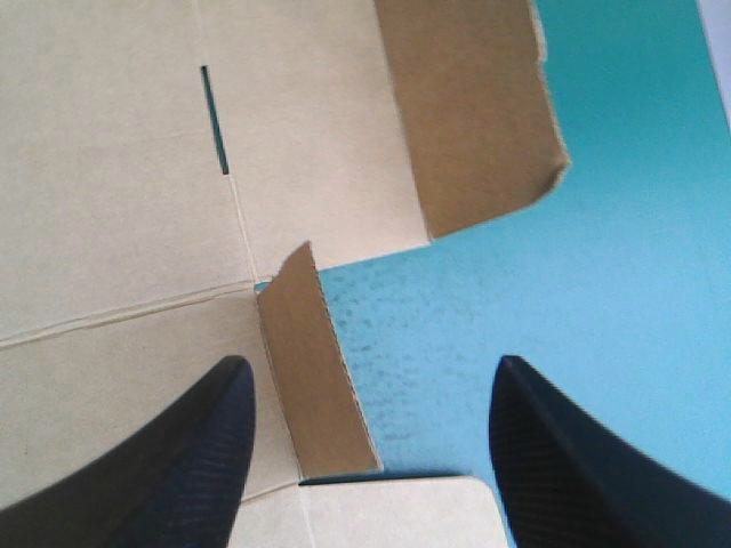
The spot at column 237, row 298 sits 285mm from the camera.
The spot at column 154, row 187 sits 280mm from the camera.
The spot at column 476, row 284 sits 328mm from the camera.
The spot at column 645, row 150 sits 382mm from the camera.
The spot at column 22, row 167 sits 263mm from the camera.
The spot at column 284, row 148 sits 304mm from the camera.
